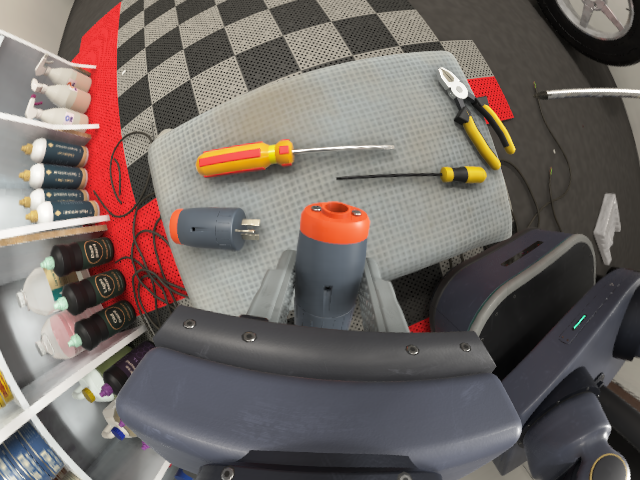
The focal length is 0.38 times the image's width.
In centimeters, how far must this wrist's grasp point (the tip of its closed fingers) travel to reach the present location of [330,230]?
5.2

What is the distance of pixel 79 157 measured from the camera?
1.688 ft

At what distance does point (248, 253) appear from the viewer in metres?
0.243

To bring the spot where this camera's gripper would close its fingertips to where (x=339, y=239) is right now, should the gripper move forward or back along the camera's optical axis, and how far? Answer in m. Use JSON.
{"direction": "back", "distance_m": 0.044}

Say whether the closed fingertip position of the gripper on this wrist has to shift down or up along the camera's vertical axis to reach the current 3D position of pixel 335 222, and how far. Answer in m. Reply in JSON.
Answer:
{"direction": "up", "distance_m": 0.026}

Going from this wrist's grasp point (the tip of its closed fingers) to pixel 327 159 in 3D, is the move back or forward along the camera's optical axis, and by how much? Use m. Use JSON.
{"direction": "forward", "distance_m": 0.067}

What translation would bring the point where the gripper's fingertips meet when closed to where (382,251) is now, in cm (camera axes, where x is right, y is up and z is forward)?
(5.8, 0.6, 7.7)

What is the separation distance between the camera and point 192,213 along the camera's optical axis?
204 millimetres

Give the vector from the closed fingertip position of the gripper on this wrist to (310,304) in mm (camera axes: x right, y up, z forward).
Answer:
(-11, -19, -26)

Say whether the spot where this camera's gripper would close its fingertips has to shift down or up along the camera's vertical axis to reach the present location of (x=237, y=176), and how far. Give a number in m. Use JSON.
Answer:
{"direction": "up", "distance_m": 0.084}

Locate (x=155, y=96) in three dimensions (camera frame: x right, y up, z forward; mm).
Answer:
(-514, 449, 537)

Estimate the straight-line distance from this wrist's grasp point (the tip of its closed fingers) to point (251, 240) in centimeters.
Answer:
11.1

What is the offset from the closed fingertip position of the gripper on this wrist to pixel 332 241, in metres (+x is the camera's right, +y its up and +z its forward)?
(0.001, 0.017, -0.044)

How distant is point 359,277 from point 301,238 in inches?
1.53

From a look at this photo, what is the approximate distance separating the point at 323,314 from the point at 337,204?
6.4cm

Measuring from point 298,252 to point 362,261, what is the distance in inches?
1.39

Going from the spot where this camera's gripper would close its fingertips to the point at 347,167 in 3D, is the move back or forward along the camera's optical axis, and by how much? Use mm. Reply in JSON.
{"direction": "forward", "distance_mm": 68}

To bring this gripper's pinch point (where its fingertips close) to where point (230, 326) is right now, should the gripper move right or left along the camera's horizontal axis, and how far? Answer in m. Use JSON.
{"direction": "left", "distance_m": 0.034}

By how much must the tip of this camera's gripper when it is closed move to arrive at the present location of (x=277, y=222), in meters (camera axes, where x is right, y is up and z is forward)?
(-0.048, 0.036, 0.076)

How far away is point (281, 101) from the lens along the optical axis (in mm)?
223
